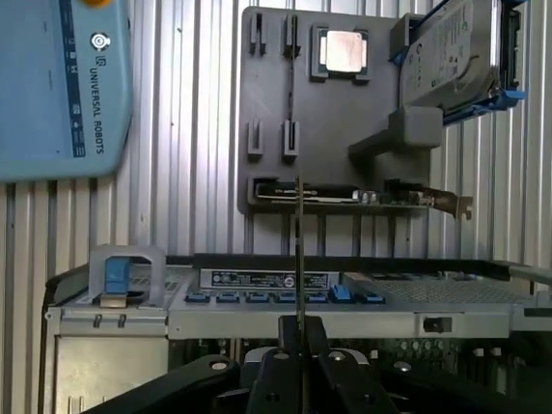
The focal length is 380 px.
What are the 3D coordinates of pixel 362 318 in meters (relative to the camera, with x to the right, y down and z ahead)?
(0.055, 0.072, 0.242)

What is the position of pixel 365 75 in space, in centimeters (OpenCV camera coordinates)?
(9.4, -13.8, 39.9)

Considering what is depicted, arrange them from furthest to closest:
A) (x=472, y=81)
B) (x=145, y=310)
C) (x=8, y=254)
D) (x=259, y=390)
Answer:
(x=8, y=254) → (x=472, y=81) → (x=145, y=310) → (x=259, y=390)

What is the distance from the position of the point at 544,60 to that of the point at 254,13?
1.144ft

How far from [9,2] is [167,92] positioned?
15.7cm

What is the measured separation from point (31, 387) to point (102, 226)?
0.579 ft

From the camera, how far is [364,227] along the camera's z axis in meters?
0.422

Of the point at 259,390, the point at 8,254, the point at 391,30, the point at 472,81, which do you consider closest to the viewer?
the point at 259,390

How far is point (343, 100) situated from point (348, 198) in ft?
0.424

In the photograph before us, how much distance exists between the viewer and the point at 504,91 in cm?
26.4

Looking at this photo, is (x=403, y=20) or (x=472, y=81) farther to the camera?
(x=403, y=20)

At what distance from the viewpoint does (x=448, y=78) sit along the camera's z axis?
12.58 inches

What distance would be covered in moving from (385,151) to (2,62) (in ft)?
1.174

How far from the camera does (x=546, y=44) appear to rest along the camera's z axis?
0.452 meters

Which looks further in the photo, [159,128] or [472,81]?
[159,128]

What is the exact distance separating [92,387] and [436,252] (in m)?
0.363

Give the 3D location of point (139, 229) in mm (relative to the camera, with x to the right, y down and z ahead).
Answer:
(-141, 23, 389)

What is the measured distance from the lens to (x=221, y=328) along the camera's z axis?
23.2cm

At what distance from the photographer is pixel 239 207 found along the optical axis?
0.401 meters

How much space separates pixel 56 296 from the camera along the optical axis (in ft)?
0.739

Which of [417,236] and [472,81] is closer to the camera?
[472,81]

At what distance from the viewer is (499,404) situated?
0.082m

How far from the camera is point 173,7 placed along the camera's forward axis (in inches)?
15.62
